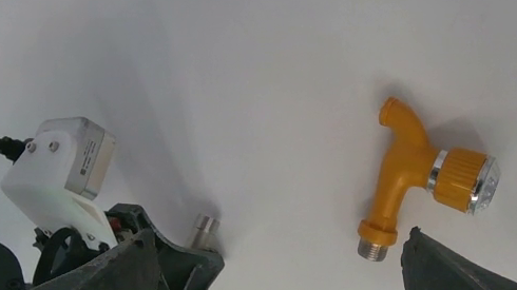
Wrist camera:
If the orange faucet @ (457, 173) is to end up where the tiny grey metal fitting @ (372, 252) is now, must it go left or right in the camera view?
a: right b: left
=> b: left
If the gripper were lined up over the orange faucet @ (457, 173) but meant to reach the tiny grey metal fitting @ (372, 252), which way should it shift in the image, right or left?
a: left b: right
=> a: left
